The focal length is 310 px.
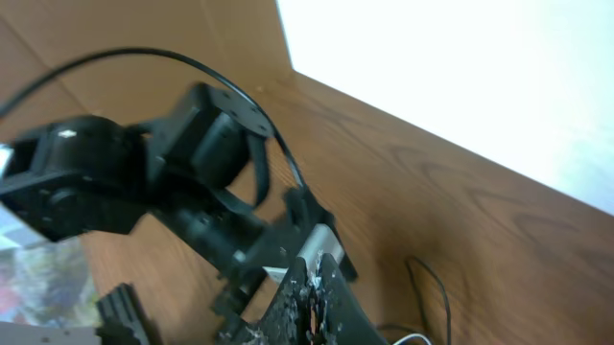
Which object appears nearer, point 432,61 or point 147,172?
point 147,172

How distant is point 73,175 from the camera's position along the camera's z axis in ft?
0.640

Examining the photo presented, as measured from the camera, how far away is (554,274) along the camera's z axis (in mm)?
503

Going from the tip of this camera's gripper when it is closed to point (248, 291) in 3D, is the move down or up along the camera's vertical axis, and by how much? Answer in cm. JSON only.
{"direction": "down", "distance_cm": 6.0}

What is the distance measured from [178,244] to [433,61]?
2.213ft

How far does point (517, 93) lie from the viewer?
551 millimetres

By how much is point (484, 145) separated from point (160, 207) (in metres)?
0.661

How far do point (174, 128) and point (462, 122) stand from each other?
63.5 cm

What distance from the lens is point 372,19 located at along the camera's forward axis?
2.320 ft

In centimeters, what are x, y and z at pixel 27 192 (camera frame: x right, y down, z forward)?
(-17.1, 1.3, 19.0)

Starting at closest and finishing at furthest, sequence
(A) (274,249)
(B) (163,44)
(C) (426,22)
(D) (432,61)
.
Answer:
(A) (274,249), (C) (426,22), (D) (432,61), (B) (163,44)

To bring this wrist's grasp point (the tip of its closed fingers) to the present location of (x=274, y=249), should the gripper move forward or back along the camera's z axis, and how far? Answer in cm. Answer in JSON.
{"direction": "forward", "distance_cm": 12.4}

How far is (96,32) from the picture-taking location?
70.4cm

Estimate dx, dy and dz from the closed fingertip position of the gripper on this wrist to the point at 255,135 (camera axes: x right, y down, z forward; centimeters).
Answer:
(-3.7, -6.2, 14.2)

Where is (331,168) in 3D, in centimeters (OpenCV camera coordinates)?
(6.6, -0.7, 75.4)

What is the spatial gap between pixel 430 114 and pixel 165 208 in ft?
2.155

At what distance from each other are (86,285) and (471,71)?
1.208 m

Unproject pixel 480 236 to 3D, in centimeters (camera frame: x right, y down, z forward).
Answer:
(32.5, 12.0, 57.1)

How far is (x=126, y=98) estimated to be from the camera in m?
0.813

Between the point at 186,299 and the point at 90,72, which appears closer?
the point at 186,299

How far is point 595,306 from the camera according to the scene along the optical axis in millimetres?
465

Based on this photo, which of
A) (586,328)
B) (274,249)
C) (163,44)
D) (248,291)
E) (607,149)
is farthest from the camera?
(163,44)

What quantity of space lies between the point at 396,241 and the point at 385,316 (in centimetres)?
14.3

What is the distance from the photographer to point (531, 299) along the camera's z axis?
0.487 m

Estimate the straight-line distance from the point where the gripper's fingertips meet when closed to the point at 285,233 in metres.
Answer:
0.130

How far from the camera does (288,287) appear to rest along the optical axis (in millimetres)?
73
